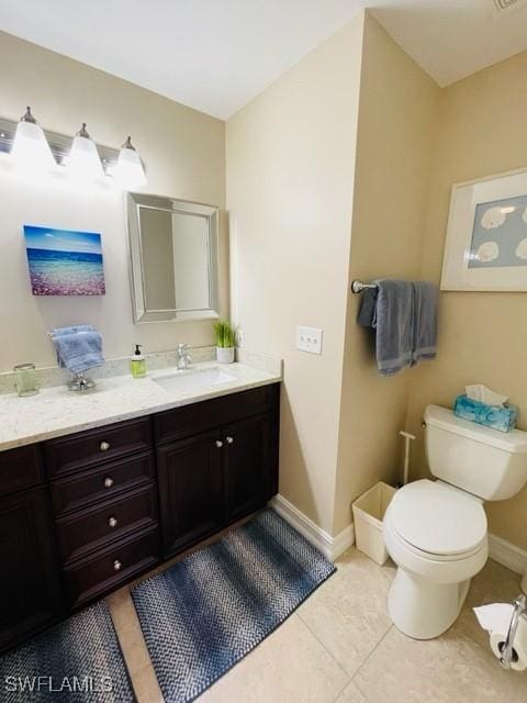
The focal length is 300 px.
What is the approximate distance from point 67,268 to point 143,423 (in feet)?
2.78

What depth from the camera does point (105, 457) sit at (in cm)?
121

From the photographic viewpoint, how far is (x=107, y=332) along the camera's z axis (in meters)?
1.64

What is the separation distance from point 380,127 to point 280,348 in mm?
1097

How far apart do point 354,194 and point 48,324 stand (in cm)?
152

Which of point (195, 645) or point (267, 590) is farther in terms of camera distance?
point (267, 590)

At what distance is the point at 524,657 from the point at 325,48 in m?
2.24

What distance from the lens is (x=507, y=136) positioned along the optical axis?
1.37 metres

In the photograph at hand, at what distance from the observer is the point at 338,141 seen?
127 centimetres

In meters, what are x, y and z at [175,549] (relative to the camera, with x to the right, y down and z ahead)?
(-0.43, 0.97, 1.49)

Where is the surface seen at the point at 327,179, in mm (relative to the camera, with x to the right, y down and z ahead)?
(282, -754, 1330)

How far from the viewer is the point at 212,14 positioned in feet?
3.84

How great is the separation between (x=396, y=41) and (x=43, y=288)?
6.20 ft

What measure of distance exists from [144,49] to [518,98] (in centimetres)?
166

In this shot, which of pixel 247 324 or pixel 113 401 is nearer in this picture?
pixel 113 401

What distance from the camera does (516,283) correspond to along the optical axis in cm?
138

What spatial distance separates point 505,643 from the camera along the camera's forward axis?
2.92ft

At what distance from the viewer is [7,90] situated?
4.17 feet

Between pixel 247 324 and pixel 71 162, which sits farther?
pixel 247 324

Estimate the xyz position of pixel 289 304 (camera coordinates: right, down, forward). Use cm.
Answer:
(14, -25, 160)

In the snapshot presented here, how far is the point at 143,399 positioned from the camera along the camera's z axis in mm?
1358
